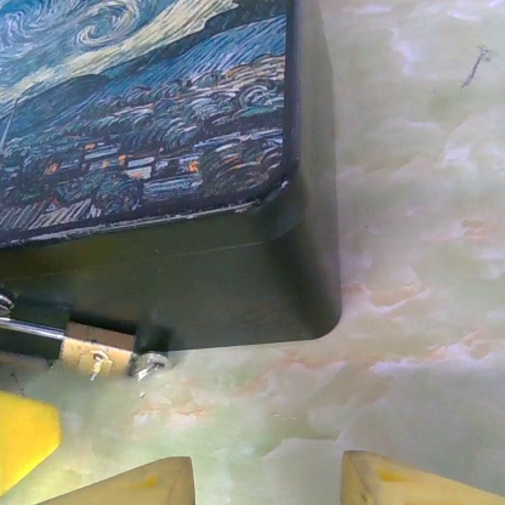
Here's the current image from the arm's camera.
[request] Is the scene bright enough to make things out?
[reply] Yes, it is brightly lit, though the image looks a little soft and grainy.
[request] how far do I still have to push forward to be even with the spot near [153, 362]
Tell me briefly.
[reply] It's 96 mm.
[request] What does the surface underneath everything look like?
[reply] Marbled, in pale green and cream with pinkish veins
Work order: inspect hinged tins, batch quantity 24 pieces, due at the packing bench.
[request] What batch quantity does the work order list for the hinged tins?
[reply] 24 pieces
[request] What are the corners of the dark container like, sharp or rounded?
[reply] Rounded
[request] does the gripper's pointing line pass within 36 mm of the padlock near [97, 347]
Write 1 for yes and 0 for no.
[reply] 0
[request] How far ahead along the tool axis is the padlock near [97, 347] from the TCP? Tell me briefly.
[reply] Estimated 83 mm.
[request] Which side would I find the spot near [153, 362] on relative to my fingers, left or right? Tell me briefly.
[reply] Hmm, left.
